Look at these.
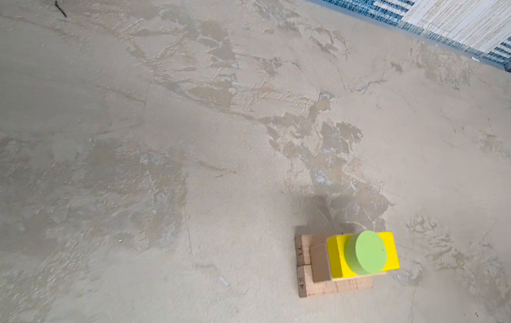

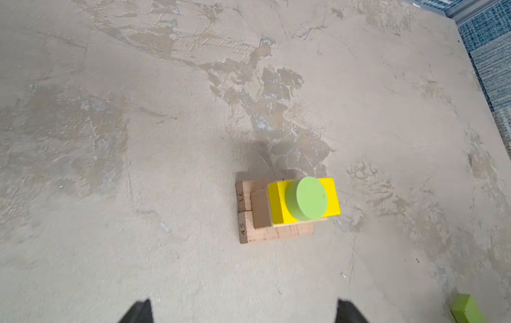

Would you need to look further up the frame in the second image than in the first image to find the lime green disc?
yes

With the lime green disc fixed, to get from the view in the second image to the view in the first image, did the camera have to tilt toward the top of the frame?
yes

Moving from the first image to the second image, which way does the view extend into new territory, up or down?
down

